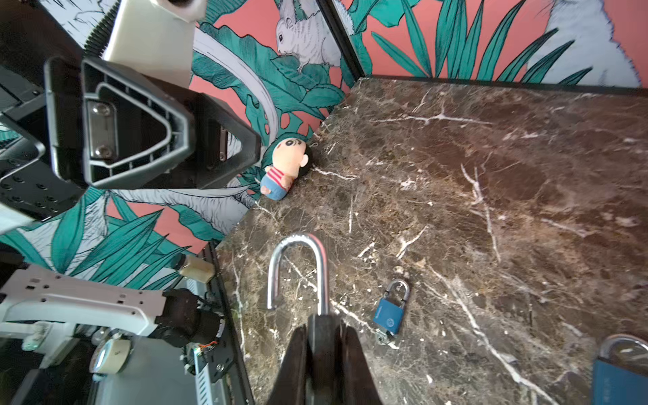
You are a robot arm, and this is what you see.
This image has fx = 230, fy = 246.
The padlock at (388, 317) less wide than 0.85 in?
No.

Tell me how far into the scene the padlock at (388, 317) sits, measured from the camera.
Close to 332 mm.

